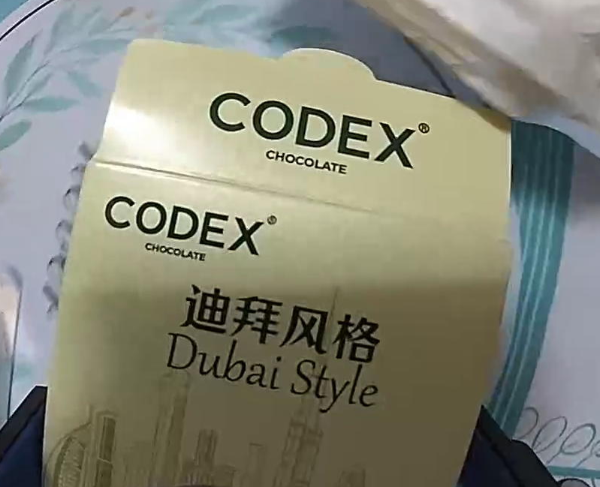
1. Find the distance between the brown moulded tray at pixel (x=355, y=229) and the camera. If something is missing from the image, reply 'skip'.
skip
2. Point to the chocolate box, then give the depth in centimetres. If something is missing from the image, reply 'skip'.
(x=285, y=326), 8.1 centimeters
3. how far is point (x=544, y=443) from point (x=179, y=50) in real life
14.0 centimeters
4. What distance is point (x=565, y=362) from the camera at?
11.6 centimeters
